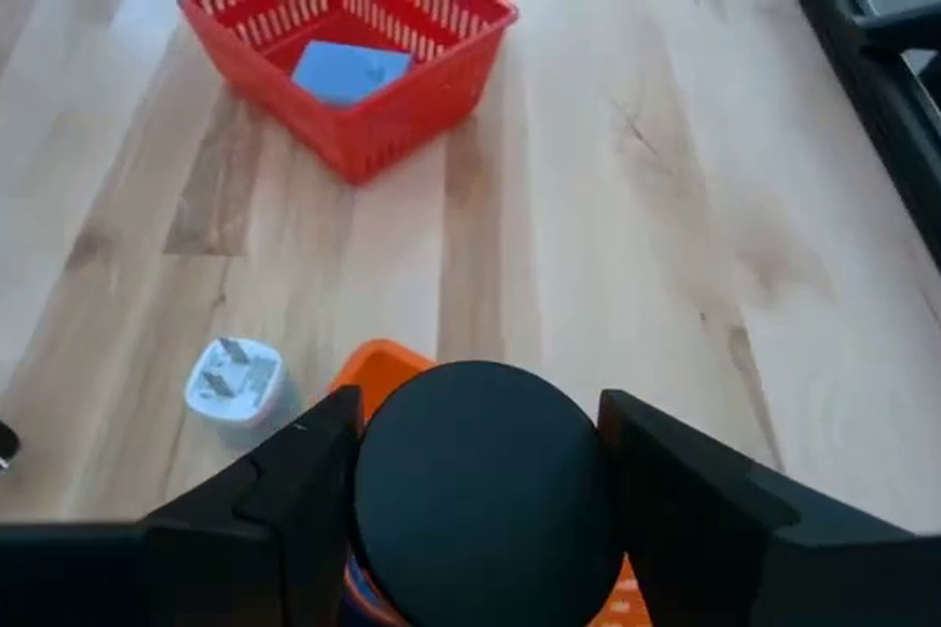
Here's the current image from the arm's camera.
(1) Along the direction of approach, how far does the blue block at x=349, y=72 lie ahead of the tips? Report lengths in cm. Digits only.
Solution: 21.2
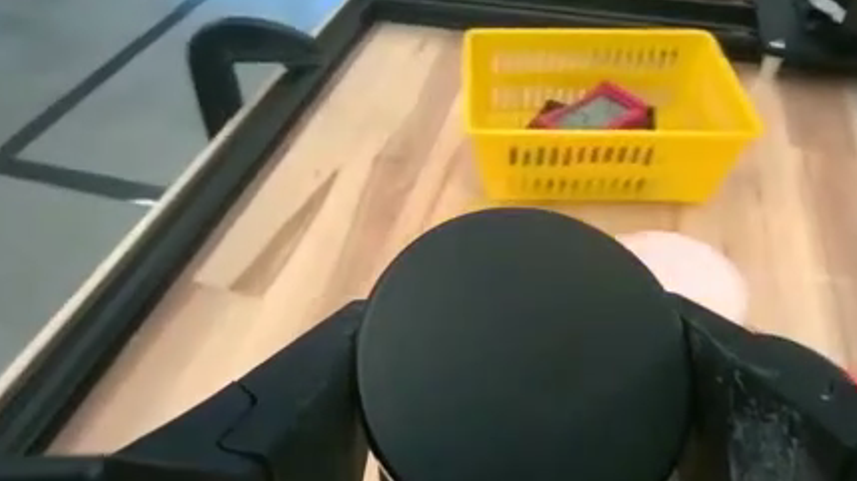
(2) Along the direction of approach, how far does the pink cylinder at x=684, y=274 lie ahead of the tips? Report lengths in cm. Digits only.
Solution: 8.0
